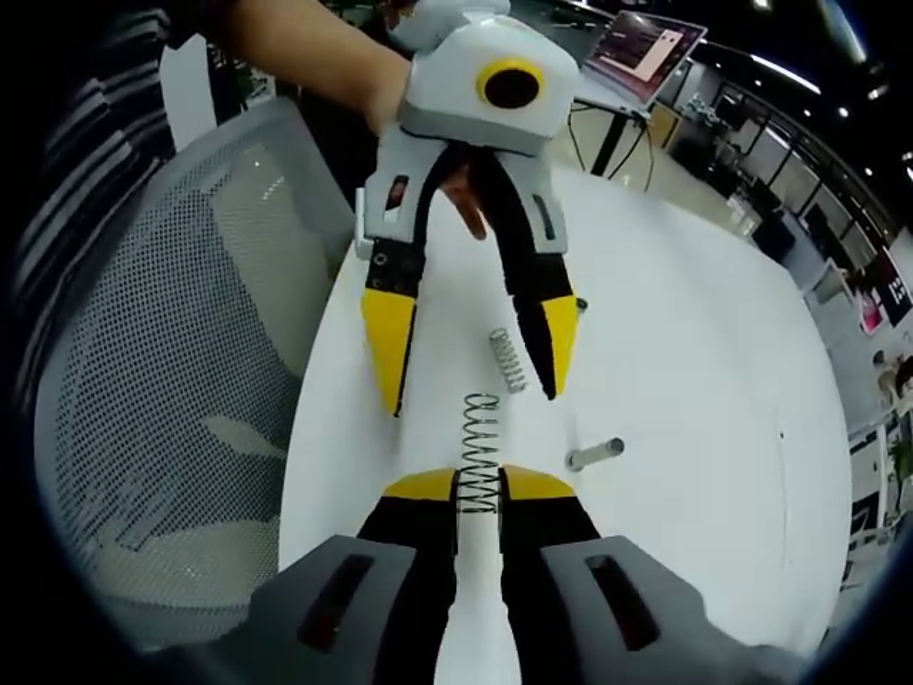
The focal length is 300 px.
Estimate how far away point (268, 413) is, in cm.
19.3
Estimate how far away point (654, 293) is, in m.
0.318
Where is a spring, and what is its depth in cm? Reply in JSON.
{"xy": [505, 356], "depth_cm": 23.5}
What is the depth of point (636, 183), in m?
2.385
